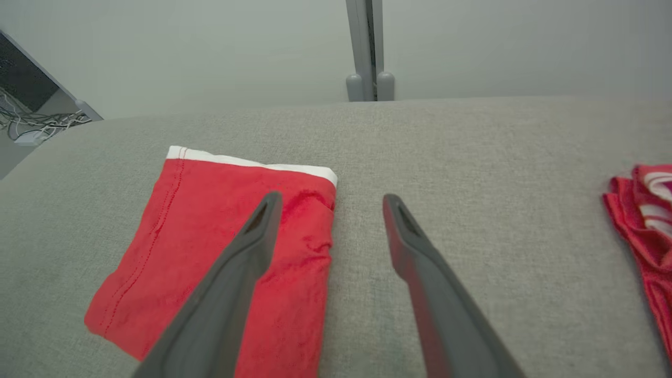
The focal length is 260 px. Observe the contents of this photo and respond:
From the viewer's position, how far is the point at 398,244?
0.083 meters

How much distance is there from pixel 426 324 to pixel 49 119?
2034mm

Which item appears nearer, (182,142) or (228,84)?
(182,142)

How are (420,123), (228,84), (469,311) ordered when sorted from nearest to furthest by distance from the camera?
(469,311) → (420,123) → (228,84)

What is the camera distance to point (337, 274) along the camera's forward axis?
19.1 cm

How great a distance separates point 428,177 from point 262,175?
0.144m

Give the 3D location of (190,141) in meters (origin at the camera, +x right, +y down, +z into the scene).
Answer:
(-0.192, -0.058, 0.341)

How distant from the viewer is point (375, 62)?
562 millimetres

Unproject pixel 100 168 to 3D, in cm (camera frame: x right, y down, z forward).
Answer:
(-32.6, -2.2, 34.7)

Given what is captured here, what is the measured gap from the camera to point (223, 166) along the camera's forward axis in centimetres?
20.8

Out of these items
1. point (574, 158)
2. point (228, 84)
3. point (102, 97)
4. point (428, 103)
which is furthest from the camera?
point (102, 97)

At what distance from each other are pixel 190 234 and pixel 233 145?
156 millimetres

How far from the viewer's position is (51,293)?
234 mm

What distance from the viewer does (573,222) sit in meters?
0.184

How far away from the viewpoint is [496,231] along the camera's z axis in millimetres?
190

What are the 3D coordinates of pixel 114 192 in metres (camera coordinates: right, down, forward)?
(-0.266, 0.010, 0.303)

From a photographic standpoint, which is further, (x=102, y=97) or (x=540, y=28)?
(x=102, y=97)

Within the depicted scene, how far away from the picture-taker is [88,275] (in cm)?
23.7

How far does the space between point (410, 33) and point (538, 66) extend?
255 mm

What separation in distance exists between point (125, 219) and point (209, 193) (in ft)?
0.481

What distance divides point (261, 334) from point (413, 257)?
113 millimetres

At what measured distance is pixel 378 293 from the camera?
7.03 inches

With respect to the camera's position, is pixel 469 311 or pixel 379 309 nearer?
pixel 469 311
